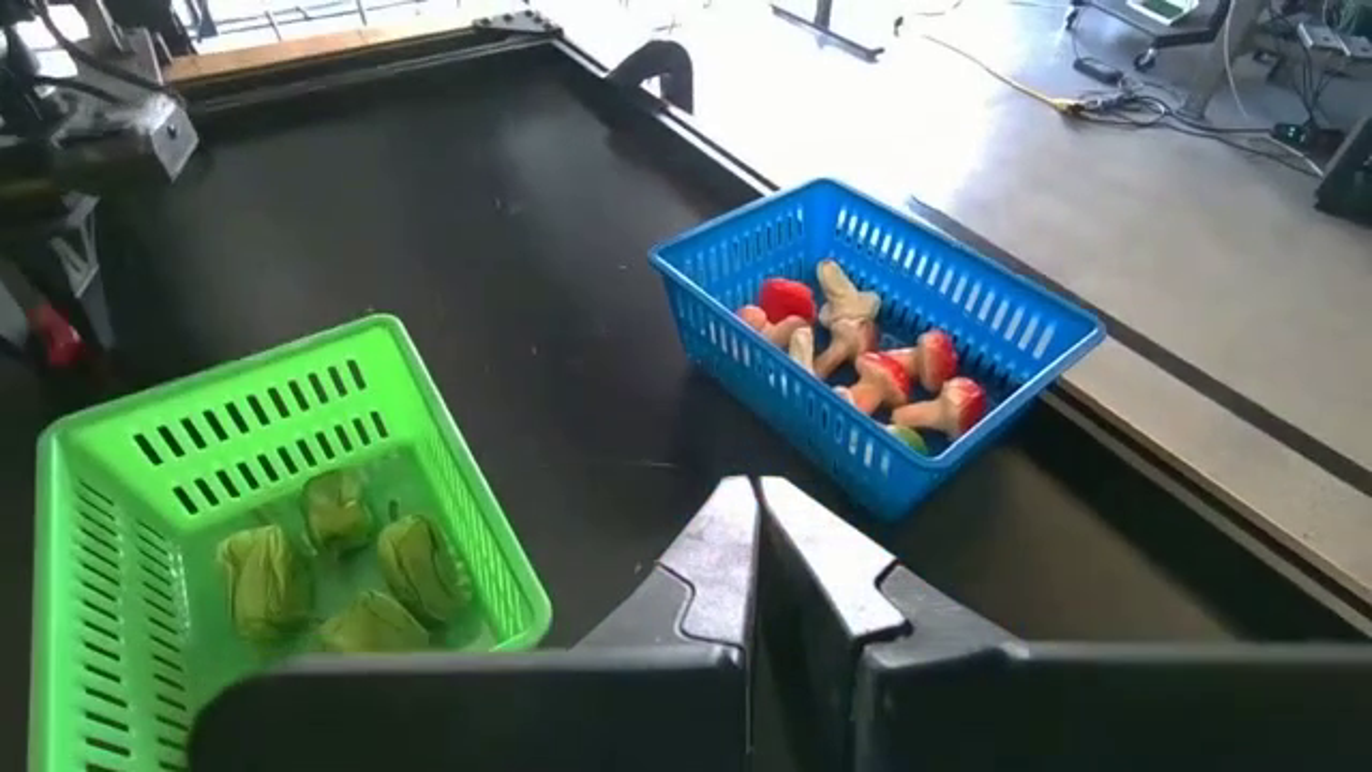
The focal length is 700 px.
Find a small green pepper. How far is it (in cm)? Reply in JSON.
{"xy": [425, 575], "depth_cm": 23.3}
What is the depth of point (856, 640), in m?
0.061
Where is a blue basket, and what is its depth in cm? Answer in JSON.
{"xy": [1021, 333], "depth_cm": 29.3}
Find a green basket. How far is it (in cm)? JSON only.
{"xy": [163, 464], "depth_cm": 24.6}
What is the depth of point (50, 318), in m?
0.326
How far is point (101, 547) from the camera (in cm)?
21.2
